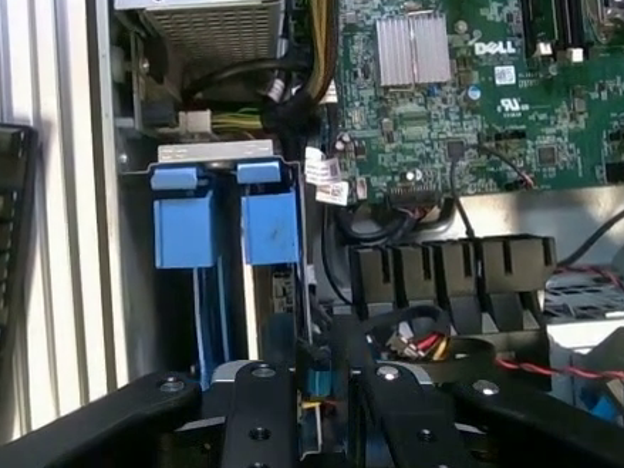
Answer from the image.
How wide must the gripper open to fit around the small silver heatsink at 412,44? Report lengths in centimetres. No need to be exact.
4 cm
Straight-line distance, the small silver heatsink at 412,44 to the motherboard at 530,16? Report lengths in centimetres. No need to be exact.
8 cm
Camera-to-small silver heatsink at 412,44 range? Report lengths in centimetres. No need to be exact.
35 cm
